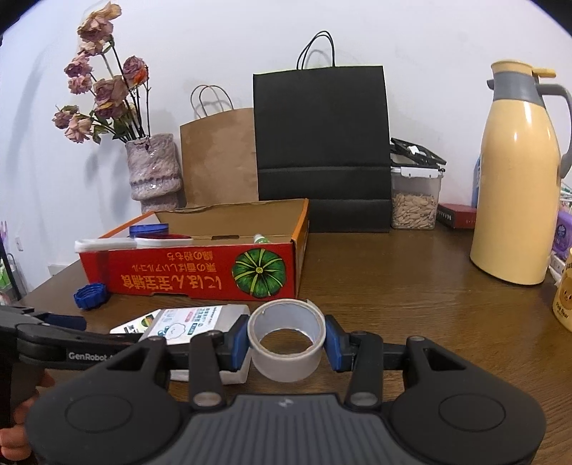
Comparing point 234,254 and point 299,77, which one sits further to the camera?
point 299,77

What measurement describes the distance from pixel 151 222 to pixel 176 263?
26.5 centimetres

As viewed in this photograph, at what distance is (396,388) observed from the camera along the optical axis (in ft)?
0.547

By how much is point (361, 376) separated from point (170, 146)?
634 millimetres

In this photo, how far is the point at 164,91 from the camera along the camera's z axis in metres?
0.548

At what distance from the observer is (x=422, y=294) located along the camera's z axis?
279 mm

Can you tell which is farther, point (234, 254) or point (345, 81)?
point (345, 81)

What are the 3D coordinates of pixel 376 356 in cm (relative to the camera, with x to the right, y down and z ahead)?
(2.9, 3.2, 7.9)

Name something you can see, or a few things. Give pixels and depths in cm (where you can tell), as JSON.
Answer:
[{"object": "yellow thermos", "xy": [515, 186]}, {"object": "black bag", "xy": [321, 142], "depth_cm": 44.9}, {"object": "seed container", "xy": [414, 200], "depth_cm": 46.4}]

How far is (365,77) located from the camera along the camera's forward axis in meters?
0.384

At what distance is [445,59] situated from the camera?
405 millimetres

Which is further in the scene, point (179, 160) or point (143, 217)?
point (179, 160)

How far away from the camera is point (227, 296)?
0.299 m

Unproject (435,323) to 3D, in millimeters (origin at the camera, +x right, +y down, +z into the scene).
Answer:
(147, 65, 230)

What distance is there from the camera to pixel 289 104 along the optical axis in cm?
43.5

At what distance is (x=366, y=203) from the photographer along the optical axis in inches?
18.54

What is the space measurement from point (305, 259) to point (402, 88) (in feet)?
1.474

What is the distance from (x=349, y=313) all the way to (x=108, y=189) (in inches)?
32.44
